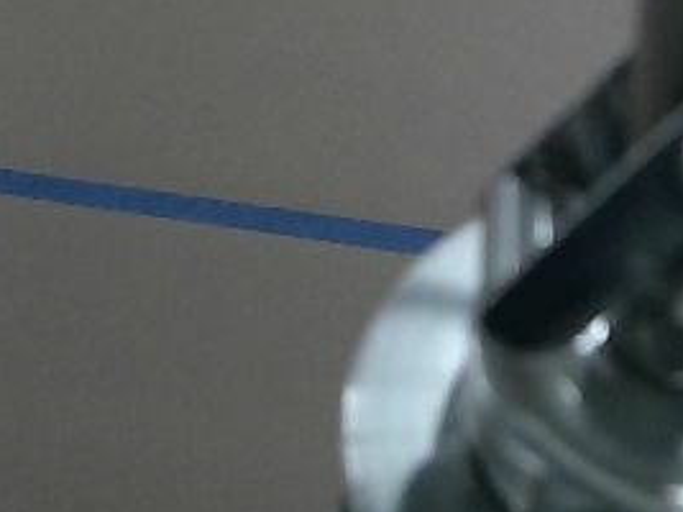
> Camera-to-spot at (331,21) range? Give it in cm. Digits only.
40.6
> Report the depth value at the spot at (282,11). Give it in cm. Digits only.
41.1
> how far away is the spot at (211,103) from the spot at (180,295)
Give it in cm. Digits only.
8.1
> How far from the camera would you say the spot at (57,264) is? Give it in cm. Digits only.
33.3
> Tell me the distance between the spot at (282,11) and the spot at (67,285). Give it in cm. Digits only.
13.5
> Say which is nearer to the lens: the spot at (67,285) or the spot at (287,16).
spot at (67,285)
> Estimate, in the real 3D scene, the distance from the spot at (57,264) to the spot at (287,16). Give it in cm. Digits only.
12.8
